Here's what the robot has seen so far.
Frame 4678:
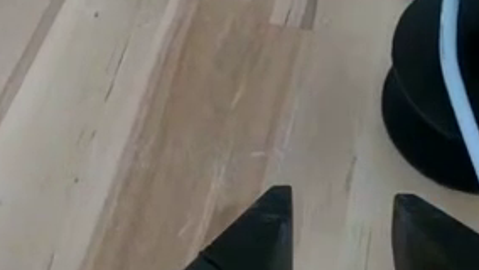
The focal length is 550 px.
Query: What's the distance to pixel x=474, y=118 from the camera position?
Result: 15.4 cm
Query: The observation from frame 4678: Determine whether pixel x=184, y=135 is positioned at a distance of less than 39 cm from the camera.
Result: yes
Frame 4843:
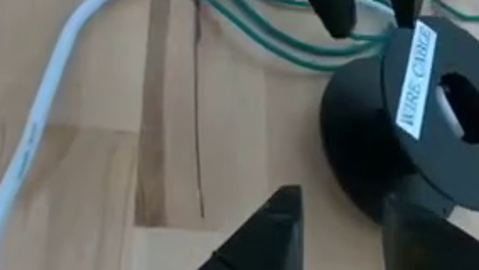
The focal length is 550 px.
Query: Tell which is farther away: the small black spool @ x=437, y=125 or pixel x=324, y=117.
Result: pixel x=324, y=117
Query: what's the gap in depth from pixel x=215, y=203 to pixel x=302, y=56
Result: 3.9 cm
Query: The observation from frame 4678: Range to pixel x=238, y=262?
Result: 7.3 cm
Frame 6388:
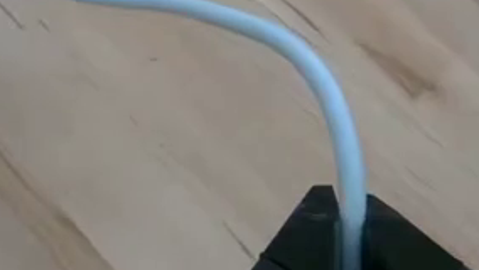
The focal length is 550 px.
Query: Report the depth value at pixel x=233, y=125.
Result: 22.6 cm
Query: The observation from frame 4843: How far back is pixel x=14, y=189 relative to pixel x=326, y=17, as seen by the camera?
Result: 2.1 cm
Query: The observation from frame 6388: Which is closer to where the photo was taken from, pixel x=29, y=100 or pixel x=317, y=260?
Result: pixel x=317, y=260
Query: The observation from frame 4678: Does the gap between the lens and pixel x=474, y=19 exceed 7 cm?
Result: yes
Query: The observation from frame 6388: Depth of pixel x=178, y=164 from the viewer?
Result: 21.7 cm
